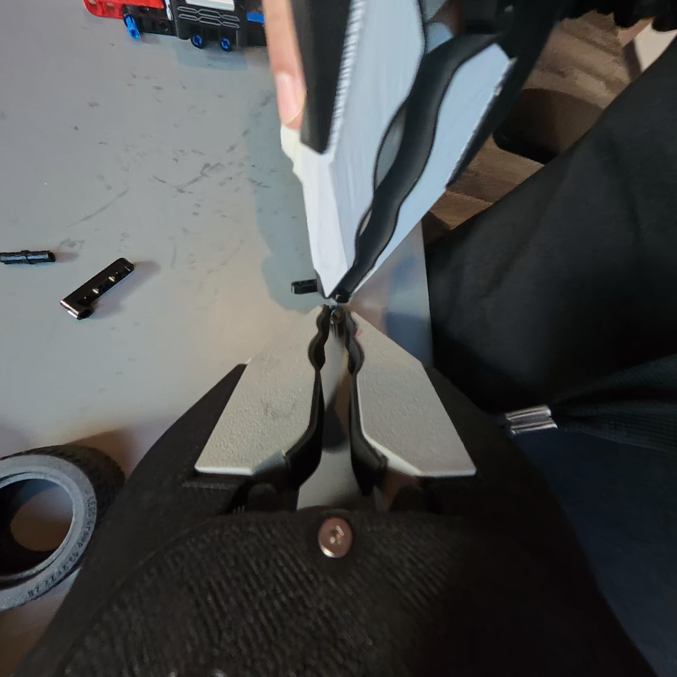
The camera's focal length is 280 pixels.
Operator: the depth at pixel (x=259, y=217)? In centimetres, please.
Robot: 15.8
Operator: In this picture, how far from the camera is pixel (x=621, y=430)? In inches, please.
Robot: 3.6
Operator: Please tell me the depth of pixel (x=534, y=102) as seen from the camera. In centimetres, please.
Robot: 29.5
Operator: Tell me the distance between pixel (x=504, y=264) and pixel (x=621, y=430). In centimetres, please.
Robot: 8.7
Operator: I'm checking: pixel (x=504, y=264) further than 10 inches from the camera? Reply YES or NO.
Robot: NO
